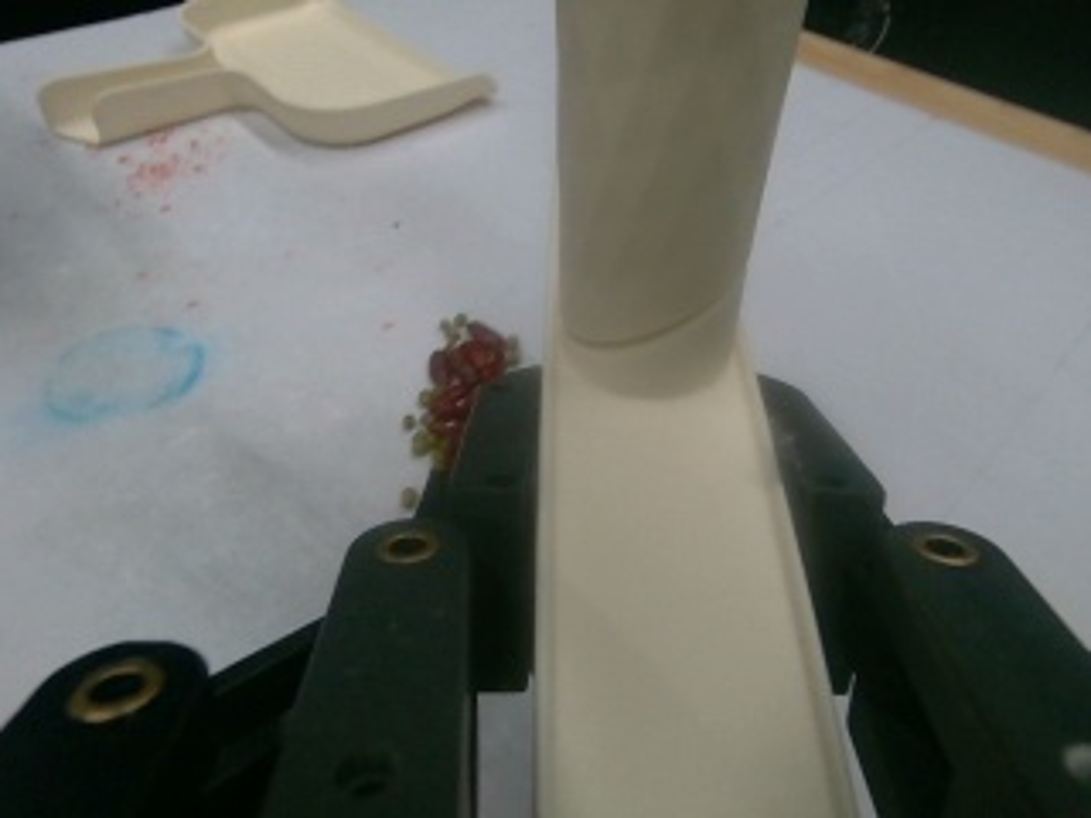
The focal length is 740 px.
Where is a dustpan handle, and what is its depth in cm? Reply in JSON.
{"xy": [107, 107], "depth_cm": 32.8}
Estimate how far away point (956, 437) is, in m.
0.236
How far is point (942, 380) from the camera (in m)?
0.255
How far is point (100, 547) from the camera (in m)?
0.197
